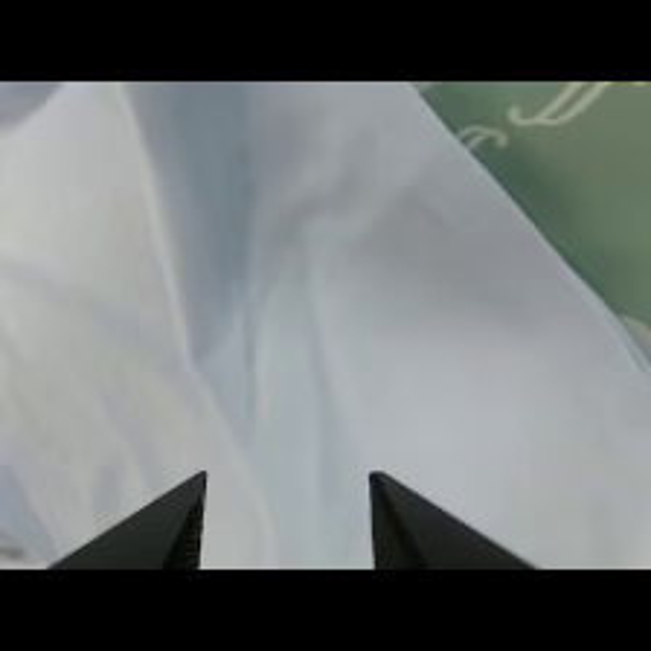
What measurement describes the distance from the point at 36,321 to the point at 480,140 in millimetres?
274

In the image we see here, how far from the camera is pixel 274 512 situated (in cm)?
31.5

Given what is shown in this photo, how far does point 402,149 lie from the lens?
0.208 meters

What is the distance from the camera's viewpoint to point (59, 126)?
0.991ft

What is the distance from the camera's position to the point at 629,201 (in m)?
0.175

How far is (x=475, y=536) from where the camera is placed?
0.484 ft

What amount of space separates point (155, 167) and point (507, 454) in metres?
0.178

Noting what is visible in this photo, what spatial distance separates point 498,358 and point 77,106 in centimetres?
20.8

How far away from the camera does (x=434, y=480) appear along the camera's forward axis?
0.820 feet

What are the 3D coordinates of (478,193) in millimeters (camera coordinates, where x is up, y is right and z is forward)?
(50, 58, 199)

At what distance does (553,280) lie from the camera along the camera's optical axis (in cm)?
19.5

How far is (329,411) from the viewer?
0.883 ft

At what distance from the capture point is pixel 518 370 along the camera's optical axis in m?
0.213

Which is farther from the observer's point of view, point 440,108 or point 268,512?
point 268,512

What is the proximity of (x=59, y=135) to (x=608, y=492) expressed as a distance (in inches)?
10.53

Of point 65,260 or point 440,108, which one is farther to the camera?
point 65,260

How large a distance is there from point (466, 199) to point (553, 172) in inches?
1.03

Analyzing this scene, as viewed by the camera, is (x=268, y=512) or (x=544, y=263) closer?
(x=544, y=263)

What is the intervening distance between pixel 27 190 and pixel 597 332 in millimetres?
273

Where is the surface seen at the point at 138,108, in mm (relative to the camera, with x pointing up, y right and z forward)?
(102, -58, 269)

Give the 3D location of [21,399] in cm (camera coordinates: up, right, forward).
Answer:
(-2.4, -16.3, 41.7)
